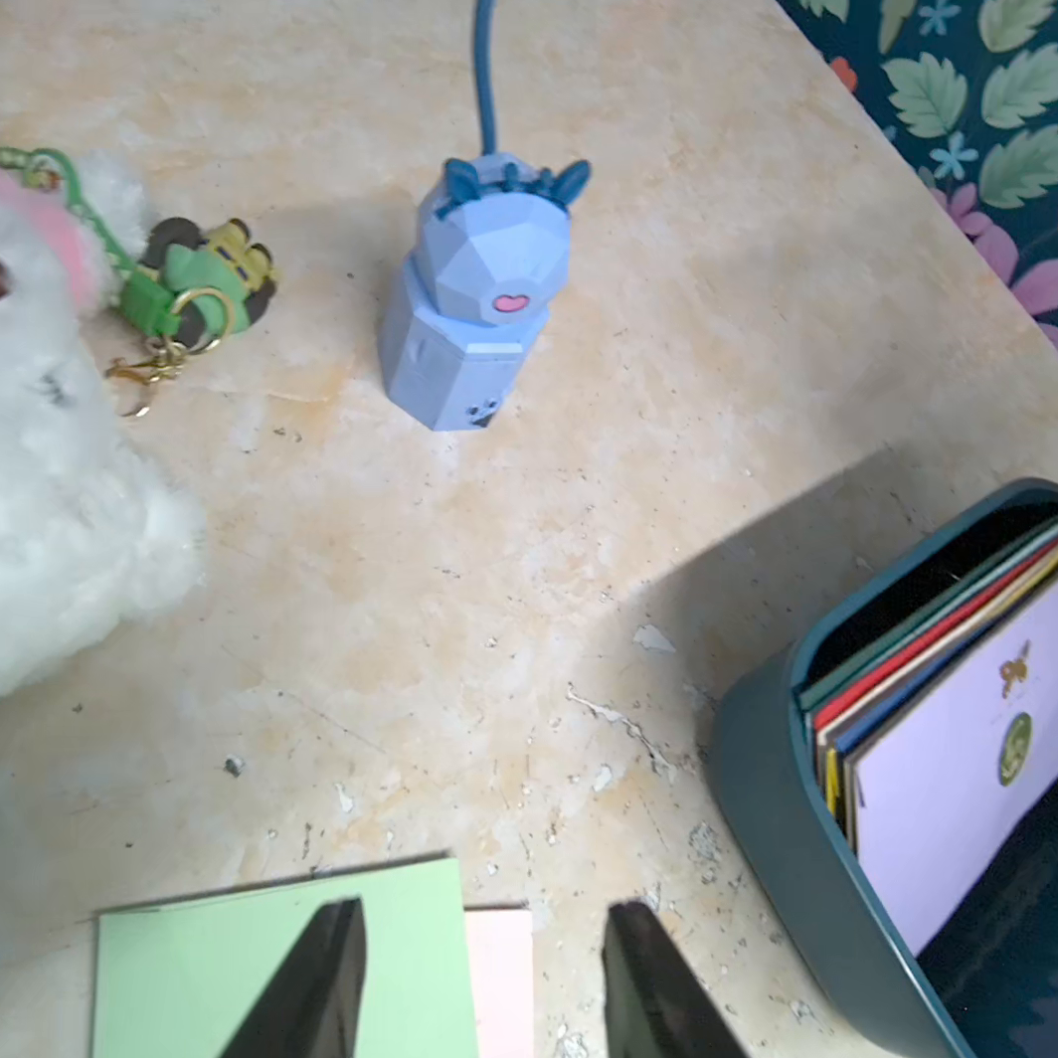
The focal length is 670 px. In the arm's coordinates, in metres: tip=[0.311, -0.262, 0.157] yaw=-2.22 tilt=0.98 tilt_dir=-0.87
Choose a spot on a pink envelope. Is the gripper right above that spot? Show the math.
Pink envelope: pixel (499, 1010)
Going straight down, the gripper lands at: (358, 926)
Gap right in the image ~ 0.049 m
Gap up in the image ~ -0.025 m
Image right, in the arm's axes = (cos(yaw), sin(yaw)) = (cos(-2.22), sin(-2.22)) = (-0.605, -0.797)
Image up, in the arm's axes = (-sin(yaw), cos(yaw)) = (0.797, -0.605)
Move = gap right * image right + gap up * image up = 0.049 * (-0.605, -0.797) + (-0.025) * (0.797, -0.605) = (-0.050, -0.024) m
Goal = tip + move = (0.311, -0.262) + (-0.050, -0.024) = (0.261, -0.286) m
Distance to move = sqrt((-0.050)**2 + (-0.024)**2) = 0.055 m
Lined up (within 0.02 m)? 0.055 >= 0.02, so no
